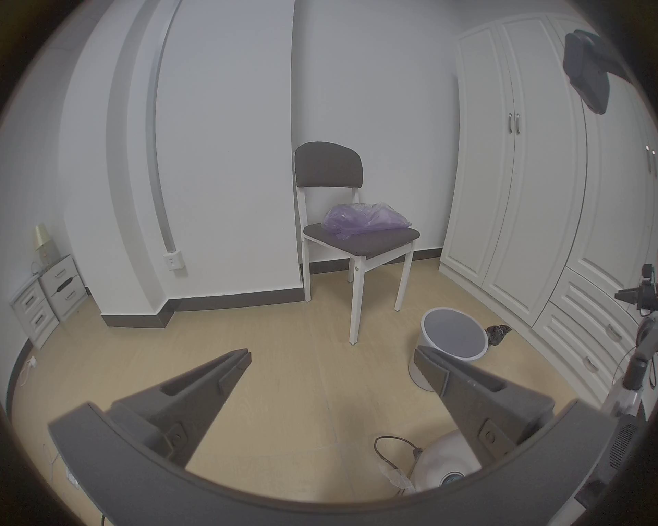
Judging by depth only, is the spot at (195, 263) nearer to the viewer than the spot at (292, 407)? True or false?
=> false
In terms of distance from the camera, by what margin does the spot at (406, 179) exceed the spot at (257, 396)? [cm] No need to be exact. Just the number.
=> 62
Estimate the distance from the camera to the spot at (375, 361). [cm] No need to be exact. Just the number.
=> 64
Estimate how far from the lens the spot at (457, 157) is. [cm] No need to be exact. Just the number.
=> 111
